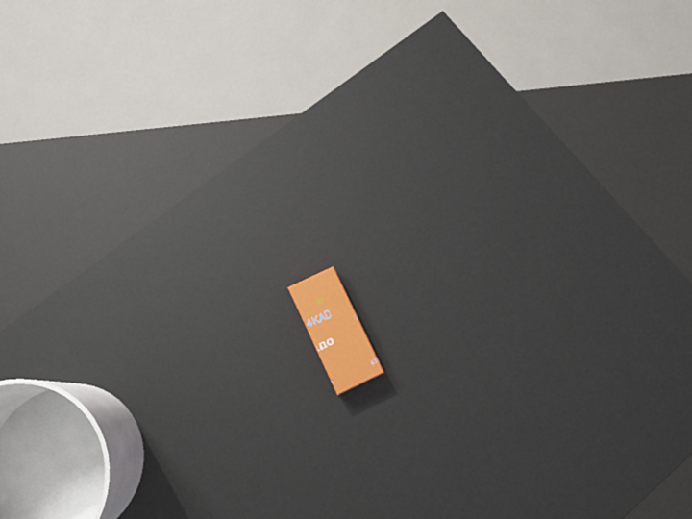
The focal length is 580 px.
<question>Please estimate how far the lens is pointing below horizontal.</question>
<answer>79°</answer>
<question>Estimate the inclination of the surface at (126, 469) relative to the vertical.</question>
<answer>3°</answer>
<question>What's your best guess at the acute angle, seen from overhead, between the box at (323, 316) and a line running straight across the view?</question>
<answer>65°</answer>
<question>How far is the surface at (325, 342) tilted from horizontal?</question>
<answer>0°</answer>
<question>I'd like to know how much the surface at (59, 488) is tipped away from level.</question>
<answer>0°</answer>
